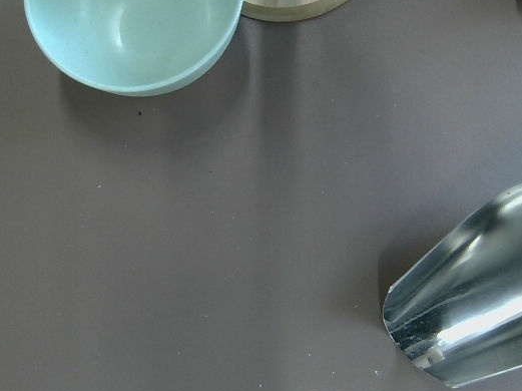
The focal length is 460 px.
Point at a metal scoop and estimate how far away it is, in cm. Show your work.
Position in the image: (488, 317)
Endpoints: (469, 216), (517, 368)
Apparent size = sqrt((517 - 469)**2 + (368 - 216)**2) = 159 px
True size ~ 9.8 cm
Distance = focal length * true size / apparent size = 460 * 9.8 / 159 = 28.4 cm
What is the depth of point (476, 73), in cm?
31.8
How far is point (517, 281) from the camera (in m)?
0.283
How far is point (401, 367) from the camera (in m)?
0.300
